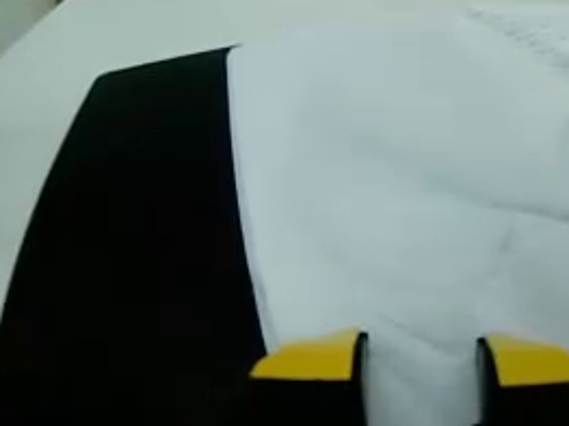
Quick one: depth of pixel [204, 111]?
Answer:
10.2 inches
Estimate depth: pixel [241, 74].
Answer:
11.5 inches
Pixel [184, 96] and pixel [407, 204]: which one is nearer to the camera?
Answer:
pixel [407, 204]
More than 6 inches between the camera and pixel [204, 148]?
Answer:
yes
Next, the distance between pixel [286, 200] and pixel [204, 111].
Answer:
4.1 inches
